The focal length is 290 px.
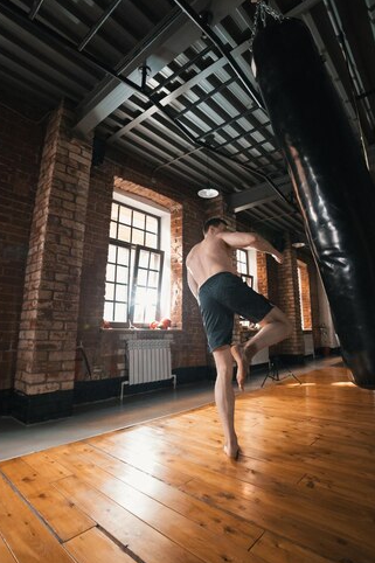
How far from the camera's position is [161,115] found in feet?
13.1

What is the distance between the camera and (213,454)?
2010 mm

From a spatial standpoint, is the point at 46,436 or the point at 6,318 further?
the point at 6,318

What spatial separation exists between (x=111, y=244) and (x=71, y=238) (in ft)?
4.14

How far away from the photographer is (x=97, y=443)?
7.78 ft

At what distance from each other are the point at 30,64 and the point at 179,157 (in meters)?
2.24

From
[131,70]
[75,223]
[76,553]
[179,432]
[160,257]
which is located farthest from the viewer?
[160,257]

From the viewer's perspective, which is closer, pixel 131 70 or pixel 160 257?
pixel 131 70

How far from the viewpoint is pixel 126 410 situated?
3470 mm

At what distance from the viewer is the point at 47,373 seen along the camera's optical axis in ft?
10.4

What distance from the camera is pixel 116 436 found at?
8.33 feet

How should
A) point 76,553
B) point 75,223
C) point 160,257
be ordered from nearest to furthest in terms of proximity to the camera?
point 76,553
point 75,223
point 160,257

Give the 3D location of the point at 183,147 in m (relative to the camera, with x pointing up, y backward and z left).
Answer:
(2.20, -4.67, 0.04)

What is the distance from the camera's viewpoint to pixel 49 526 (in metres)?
1.34

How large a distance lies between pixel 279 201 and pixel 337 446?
5460 millimetres

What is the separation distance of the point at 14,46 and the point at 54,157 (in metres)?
1.11

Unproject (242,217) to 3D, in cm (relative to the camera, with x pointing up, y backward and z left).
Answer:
(162, -714, -140)

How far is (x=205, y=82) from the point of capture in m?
3.41

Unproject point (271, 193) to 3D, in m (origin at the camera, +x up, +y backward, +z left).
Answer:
(1.73, -5.46, -1.65)

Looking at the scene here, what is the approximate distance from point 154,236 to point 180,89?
265 cm

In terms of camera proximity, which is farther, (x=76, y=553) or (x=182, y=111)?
(x=182, y=111)

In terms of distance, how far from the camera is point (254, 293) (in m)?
1.88

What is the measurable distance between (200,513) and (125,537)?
13.1 inches
